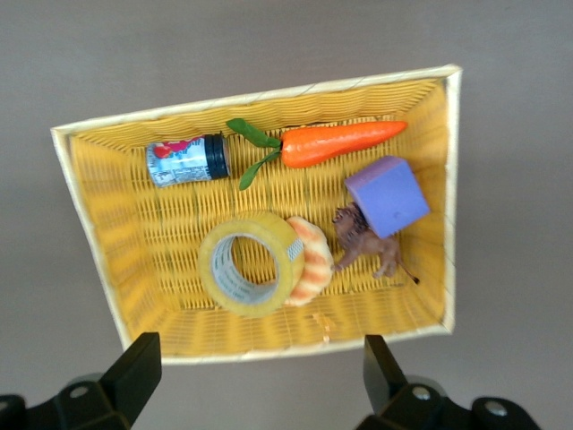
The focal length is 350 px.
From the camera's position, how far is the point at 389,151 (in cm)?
40.3

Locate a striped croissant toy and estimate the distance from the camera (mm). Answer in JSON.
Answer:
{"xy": [312, 259], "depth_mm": 402}

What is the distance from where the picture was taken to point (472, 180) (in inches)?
16.17

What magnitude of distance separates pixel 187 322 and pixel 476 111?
43.3 cm

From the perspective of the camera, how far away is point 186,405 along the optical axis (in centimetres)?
50.0

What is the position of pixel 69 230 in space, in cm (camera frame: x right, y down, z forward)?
(-27.0, 1.7, 42.3)

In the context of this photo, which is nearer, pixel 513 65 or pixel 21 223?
pixel 513 65

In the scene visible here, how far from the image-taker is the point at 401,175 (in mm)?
349

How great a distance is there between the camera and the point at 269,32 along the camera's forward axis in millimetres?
364

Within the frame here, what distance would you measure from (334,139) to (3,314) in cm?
48.4

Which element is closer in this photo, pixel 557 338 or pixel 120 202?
pixel 120 202

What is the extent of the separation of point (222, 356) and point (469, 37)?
45.3 cm

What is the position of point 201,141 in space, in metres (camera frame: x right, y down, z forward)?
(-0.088, -0.077, 0.352)

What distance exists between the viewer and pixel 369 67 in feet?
1.231

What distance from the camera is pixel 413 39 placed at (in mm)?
368

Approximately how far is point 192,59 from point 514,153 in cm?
38.2

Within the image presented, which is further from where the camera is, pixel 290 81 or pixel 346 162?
pixel 346 162

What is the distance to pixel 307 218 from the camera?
0.422 meters
